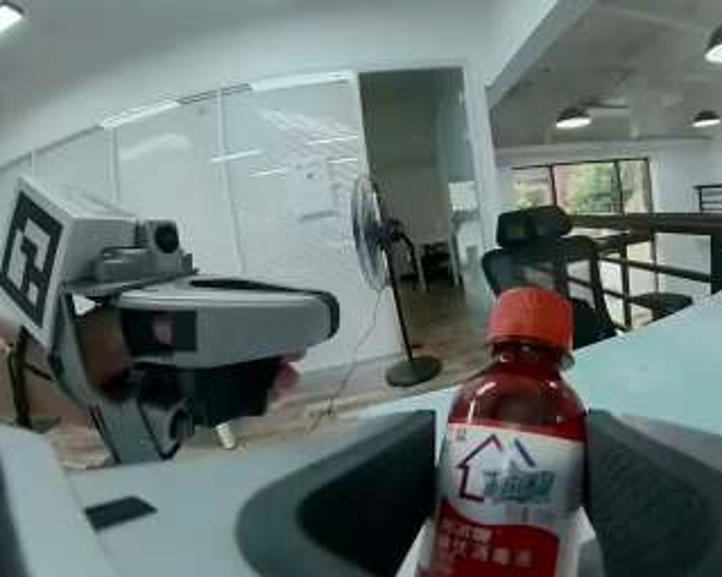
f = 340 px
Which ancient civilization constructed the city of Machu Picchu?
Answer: Machu Picchu was constructed by the Inca civilization in the fifteenth century.
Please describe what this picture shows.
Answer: The picture shows an office-like room seen from a gripper's camera, with the jaws holding a bottle in the foreground while another hand-held device, a fan and an office chair are visible beyond.
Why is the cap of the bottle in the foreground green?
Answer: The cap of the bottle is not green; it is red.
Now find how far the spot at pixel <462, 159> is from the bottle @ <505, 501>. Tell me briefly.
Answer: Approximately 3.26 metres.
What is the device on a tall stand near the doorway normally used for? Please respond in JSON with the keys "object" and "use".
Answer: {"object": "standing fan", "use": "circulating air to cool people in a room"}
